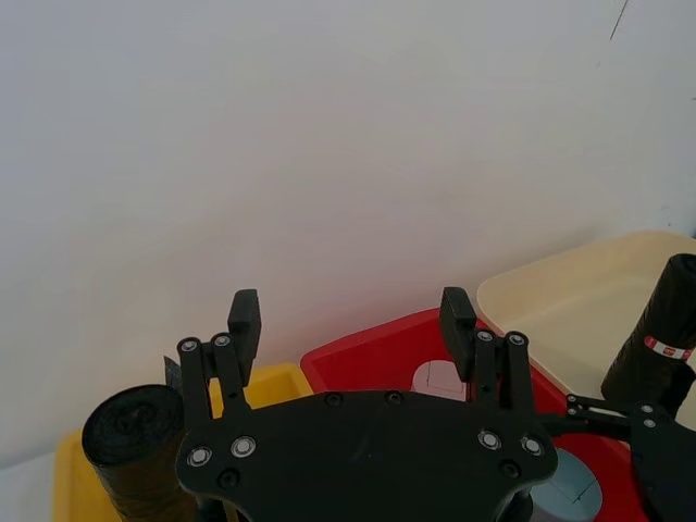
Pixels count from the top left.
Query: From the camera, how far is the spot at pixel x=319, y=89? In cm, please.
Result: 33.2
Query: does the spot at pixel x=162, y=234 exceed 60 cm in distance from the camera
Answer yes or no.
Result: No
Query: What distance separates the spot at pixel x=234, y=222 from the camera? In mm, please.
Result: 355
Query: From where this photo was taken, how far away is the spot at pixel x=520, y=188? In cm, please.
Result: 48.9
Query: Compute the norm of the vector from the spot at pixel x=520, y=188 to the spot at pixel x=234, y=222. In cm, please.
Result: 32.4
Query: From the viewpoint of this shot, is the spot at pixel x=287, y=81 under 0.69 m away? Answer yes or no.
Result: Yes
